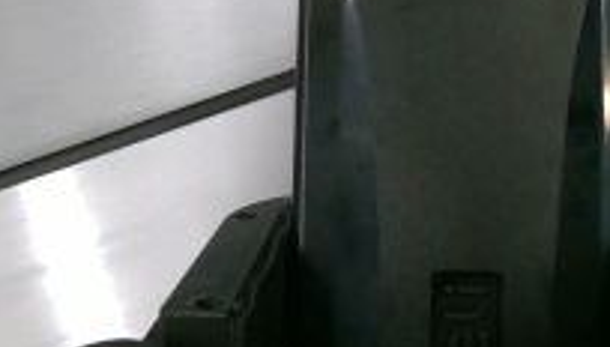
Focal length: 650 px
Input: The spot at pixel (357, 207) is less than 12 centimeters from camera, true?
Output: Yes
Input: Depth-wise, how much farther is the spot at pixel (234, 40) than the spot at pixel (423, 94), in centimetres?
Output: 5
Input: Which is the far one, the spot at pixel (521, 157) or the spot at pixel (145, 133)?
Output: spot at pixel (145, 133)
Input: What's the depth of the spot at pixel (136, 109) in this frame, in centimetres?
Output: 13
